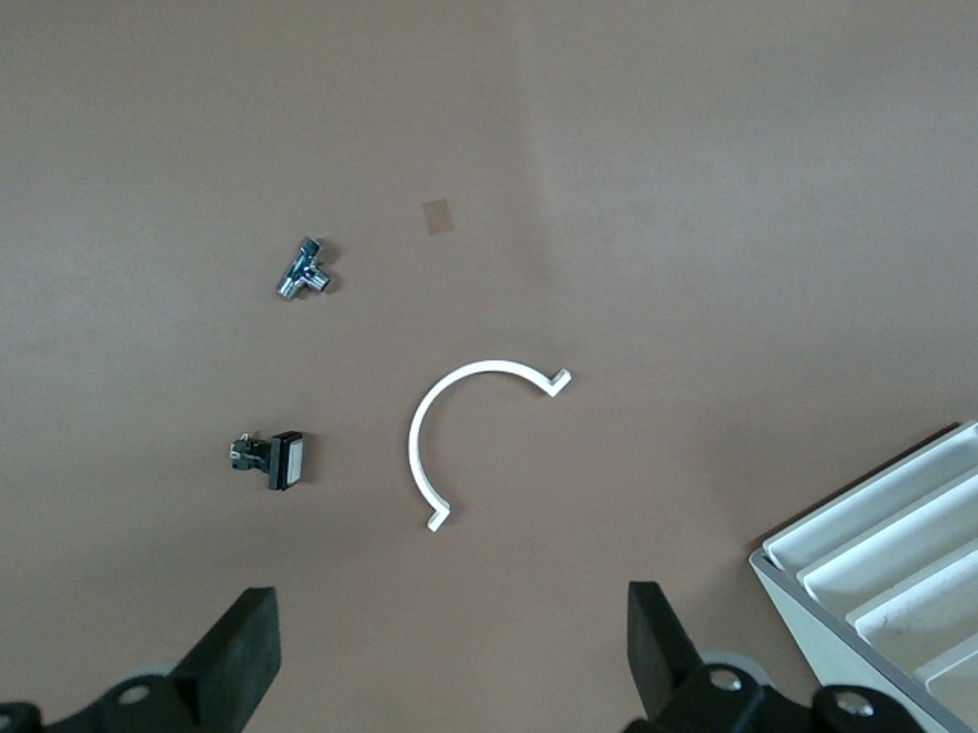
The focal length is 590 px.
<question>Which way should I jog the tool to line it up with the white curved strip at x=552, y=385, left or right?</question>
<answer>Right</answer>
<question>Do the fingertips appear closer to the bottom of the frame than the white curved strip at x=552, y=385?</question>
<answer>Yes</answer>
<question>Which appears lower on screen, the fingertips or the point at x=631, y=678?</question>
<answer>The point at x=631, y=678</answer>
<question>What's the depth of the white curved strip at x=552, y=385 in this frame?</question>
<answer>55.7 centimeters</answer>
